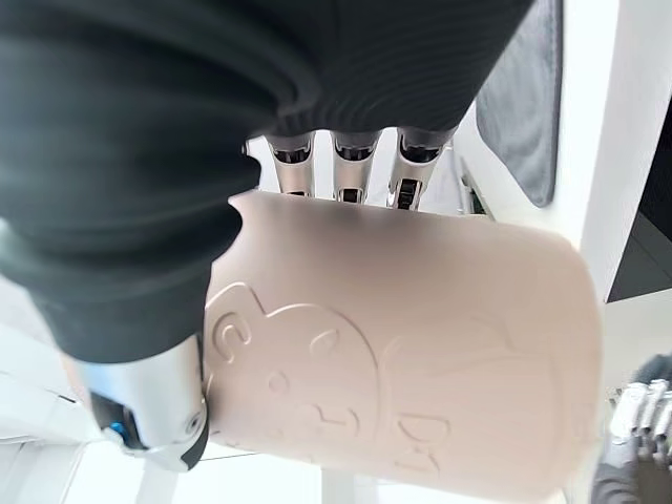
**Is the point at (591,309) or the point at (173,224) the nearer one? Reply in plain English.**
That would be the point at (173,224).

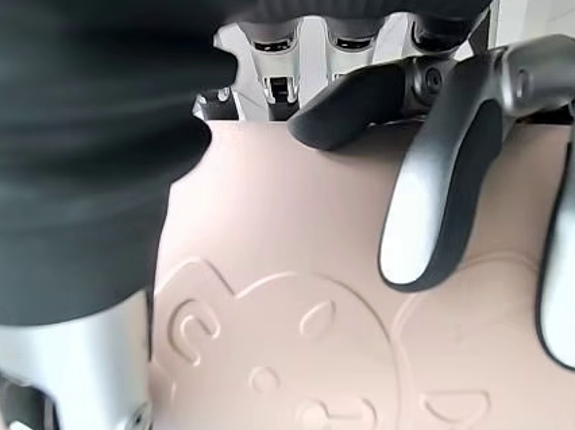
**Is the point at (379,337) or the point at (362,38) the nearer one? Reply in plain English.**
That would be the point at (379,337).

